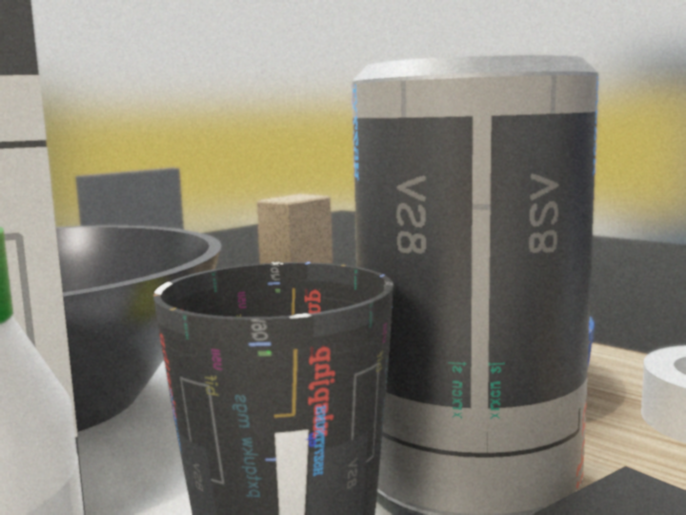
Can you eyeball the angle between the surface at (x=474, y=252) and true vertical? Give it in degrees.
0 degrees.
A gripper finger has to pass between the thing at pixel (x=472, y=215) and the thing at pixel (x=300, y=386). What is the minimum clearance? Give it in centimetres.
0.6 centimeters.
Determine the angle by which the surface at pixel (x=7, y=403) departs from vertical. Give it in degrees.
26 degrees.
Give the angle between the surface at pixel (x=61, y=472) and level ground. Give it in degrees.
90 degrees.
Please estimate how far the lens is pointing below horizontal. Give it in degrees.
11 degrees.
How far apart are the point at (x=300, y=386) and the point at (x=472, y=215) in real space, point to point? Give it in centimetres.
6.0 centimeters.
